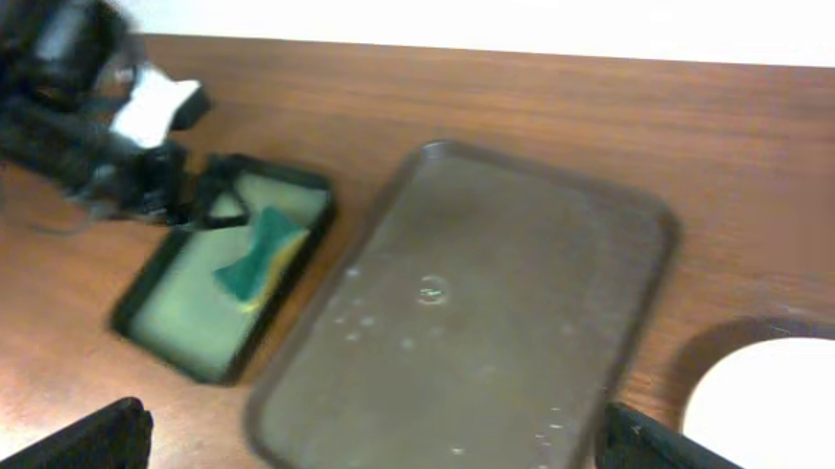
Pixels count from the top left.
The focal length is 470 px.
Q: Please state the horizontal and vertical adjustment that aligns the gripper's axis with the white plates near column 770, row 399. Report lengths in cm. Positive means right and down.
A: 31.2, 18.3
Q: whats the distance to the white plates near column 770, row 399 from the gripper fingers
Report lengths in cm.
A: 42.0
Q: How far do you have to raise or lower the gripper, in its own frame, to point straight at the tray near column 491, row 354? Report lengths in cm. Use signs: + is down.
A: 20.0
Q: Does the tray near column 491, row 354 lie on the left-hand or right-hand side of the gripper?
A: right
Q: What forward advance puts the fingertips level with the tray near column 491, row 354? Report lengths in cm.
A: 29.2
